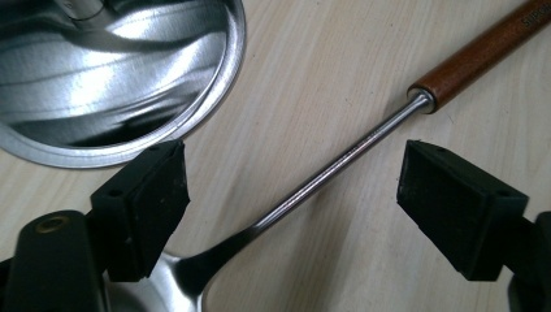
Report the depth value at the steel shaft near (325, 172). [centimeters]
13.1 centimeters.

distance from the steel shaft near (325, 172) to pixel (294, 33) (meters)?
0.078 meters.

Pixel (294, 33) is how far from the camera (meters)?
0.153 meters.

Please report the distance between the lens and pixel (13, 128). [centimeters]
13.0 centimeters.

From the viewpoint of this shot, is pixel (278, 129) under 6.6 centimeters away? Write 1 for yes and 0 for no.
0

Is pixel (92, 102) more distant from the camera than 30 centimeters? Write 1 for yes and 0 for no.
0

